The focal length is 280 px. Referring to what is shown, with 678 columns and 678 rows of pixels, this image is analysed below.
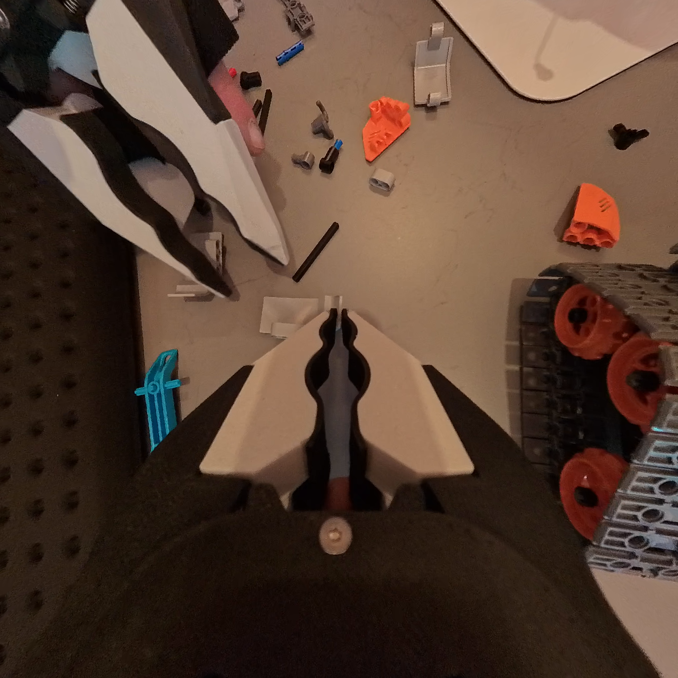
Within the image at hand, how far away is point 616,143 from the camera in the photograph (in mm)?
173

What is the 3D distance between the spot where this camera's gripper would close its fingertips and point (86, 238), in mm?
178

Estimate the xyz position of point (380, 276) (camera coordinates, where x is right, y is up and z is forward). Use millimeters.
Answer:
(26, 39, 178)

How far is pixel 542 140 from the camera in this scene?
18.1cm

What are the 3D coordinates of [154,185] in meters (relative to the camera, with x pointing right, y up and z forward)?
(-0.098, 0.081, 0.150)

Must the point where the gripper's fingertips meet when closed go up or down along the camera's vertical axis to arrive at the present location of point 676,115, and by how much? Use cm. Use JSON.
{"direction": "up", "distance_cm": 12.0}

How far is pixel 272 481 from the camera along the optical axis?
0.213 feet

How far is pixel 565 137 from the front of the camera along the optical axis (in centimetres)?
17.9

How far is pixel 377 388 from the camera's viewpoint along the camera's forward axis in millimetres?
86

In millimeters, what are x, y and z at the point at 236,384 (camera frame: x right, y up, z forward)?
(-31, -14, 87)

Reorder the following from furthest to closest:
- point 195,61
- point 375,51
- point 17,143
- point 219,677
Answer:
1. point 375,51
2. point 17,143
3. point 195,61
4. point 219,677

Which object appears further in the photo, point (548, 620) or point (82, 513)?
point (82, 513)

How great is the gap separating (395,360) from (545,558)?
0.194ft

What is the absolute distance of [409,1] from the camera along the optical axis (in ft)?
0.71

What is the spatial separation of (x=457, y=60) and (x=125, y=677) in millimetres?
312

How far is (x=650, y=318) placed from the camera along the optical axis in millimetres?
88

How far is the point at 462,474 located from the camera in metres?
0.06

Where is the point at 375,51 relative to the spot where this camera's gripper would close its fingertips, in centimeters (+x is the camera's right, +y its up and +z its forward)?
(2.7, 20.0, 6.0)

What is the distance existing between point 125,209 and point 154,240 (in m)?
0.02

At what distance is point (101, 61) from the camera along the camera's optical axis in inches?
3.77

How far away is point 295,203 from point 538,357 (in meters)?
0.18

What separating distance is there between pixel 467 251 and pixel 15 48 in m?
0.21

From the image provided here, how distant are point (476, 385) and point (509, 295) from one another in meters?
0.06

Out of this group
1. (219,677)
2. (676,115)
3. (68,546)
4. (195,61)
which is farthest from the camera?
(676,115)

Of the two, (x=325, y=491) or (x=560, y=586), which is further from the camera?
(x=325, y=491)

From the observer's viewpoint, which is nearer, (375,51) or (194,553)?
(194,553)

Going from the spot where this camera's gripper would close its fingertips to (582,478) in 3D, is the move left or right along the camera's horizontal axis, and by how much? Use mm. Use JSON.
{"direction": "right", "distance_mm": 109}
